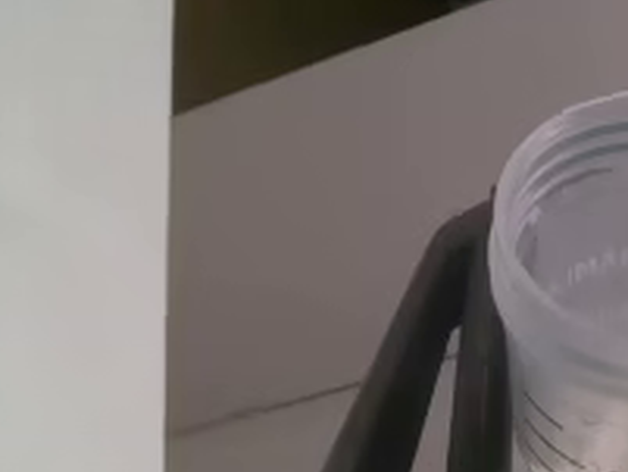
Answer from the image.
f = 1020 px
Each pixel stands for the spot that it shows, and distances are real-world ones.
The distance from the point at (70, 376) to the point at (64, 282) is 1.5 inches.
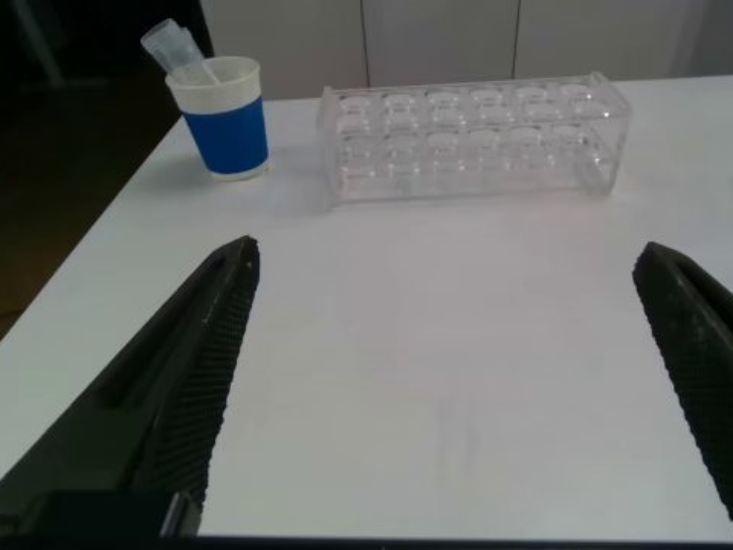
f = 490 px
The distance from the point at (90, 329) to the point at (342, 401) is 7.2 inches.
